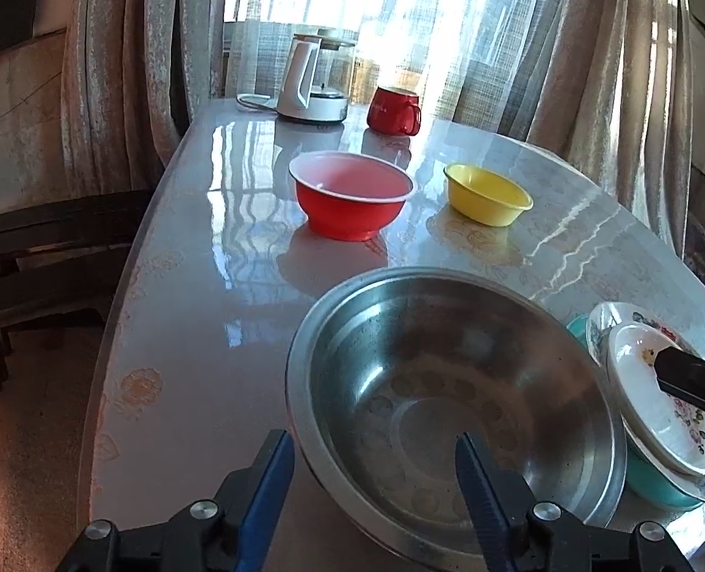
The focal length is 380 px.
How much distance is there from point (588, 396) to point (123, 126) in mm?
1233

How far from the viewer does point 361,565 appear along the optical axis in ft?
0.444

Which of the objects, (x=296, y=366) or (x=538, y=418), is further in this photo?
(x=538, y=418)

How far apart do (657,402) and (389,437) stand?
23.5 centimetres

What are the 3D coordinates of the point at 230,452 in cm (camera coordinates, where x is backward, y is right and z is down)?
(-17.1, -6.4, 8.3)

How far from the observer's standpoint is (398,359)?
22.4 cm

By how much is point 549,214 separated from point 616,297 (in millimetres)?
200

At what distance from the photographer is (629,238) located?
1.888 feet

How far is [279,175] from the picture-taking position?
434 millimetres

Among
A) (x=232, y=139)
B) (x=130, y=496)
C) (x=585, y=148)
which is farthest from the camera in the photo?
(x=585, y=148)

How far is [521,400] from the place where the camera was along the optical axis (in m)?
0.209

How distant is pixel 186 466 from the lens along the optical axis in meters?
0.159

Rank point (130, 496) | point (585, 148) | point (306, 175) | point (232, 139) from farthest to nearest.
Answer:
point (585, 148)
point (232, 139)
point (306, 175)
point (130, 496)

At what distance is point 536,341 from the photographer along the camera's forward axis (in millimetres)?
212

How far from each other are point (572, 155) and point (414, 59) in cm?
62.8

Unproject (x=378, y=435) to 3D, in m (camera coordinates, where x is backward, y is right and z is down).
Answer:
(-0.192, 0.014, 0.081)

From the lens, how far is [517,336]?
218 mm

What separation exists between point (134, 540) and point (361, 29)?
1.371 meters

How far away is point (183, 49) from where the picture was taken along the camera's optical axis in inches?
29.86

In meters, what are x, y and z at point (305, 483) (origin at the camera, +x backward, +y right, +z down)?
(-0.164, -0.024, 0.096)

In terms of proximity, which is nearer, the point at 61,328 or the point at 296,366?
the point at 296,366

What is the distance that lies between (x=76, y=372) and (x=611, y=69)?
205.3cm

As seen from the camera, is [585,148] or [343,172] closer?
[343,172]
